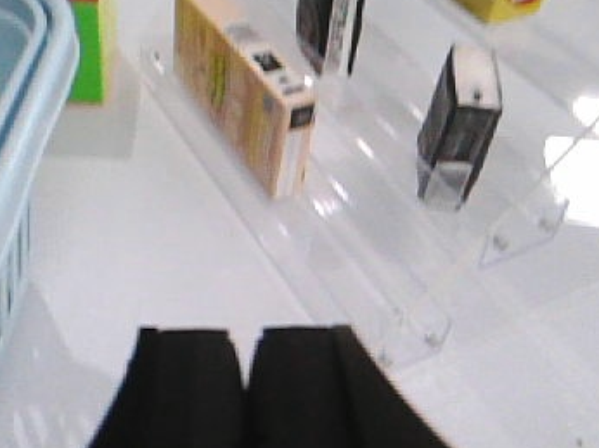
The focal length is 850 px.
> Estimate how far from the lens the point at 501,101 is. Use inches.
16
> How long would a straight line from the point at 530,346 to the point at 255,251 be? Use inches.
7
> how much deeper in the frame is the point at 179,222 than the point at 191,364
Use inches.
17
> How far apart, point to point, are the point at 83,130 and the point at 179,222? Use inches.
4
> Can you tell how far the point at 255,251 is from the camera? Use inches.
21
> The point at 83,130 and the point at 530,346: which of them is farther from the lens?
point at 83,130
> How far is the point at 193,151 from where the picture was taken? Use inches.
23
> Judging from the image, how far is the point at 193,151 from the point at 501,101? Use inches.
9
